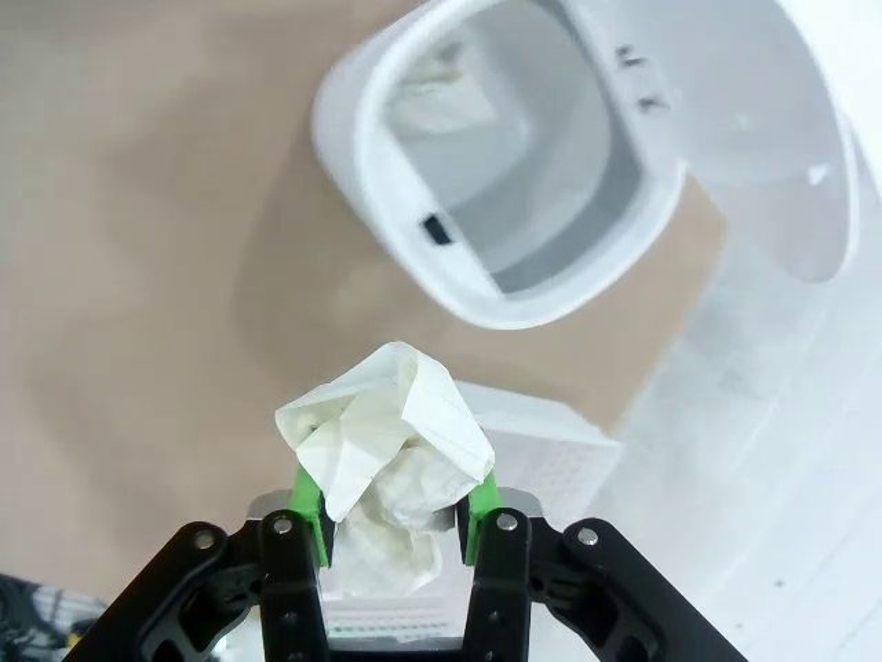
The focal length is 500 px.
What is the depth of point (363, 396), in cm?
12.0
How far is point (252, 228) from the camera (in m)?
0.27
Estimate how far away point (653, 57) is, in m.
0.15
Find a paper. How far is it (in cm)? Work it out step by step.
Location: (383, 430)
Opposite edges: (323, 493), (488, 439)
Size in pixels = √((488 - 323)² + (493 - 439)²) = 174 px
True size ≈ 4.2 cm
Depth = focal length × true size / size in pixels = 500 × 4.2 / 174 = 12.1 cm
